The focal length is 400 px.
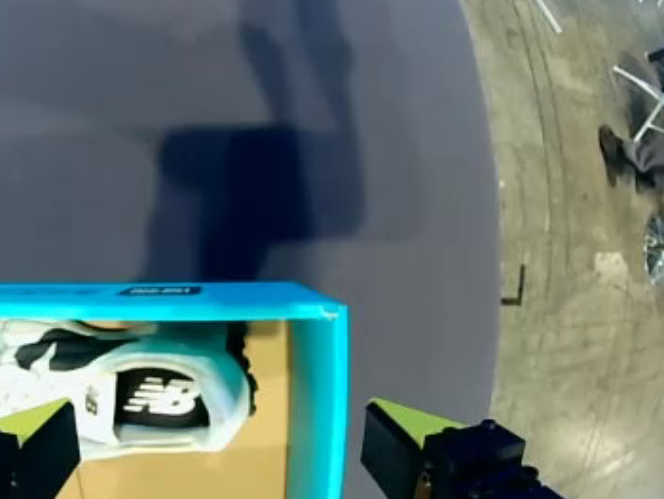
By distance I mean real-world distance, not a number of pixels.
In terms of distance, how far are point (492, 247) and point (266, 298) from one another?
286 mm

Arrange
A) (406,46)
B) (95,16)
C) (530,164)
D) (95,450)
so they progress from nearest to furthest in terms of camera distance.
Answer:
(95,450), (95,16), (406,46), (530,164)

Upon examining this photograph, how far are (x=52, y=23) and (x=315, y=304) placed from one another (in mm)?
382

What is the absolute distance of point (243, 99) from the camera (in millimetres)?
345

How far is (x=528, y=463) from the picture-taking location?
57.89 inches

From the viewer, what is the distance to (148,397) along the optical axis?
271 mm

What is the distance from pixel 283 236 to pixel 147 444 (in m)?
0.208

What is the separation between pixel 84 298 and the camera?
20.9cm

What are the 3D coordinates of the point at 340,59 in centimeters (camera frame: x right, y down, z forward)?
(1.7, -18.8, 37.3)

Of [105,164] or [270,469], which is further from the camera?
[270,469]

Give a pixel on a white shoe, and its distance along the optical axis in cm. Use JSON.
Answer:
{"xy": [103, 388], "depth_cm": 21.8}

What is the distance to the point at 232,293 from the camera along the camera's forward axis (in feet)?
0.840

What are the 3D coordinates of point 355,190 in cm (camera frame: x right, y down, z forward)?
(2.3, -5.4, 37.4)

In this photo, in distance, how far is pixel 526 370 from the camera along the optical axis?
1427mm

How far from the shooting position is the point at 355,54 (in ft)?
1.240

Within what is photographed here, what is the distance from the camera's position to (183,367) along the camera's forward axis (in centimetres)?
24.1

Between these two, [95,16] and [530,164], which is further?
[530,164]

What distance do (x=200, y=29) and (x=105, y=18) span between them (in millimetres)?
101
